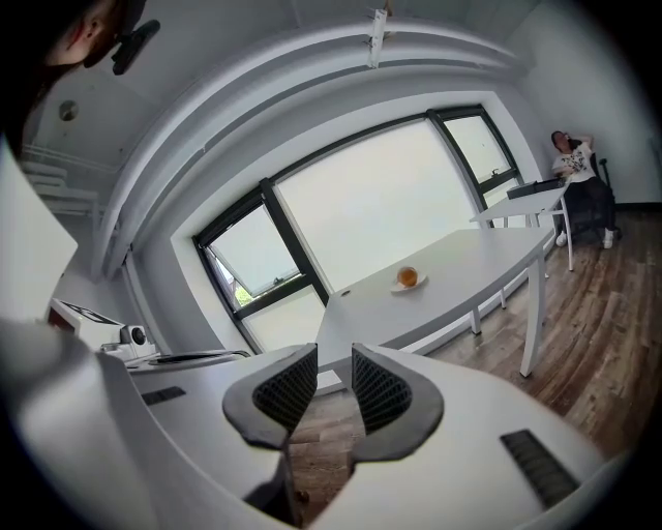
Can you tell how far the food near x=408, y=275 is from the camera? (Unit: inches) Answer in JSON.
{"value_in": 20.0}
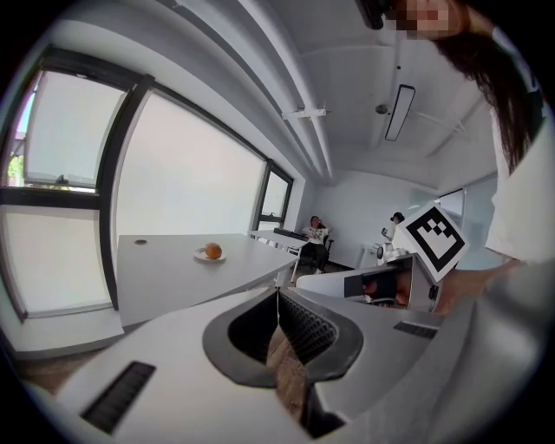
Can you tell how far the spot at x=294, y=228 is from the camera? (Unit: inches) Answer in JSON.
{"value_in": 101.4}
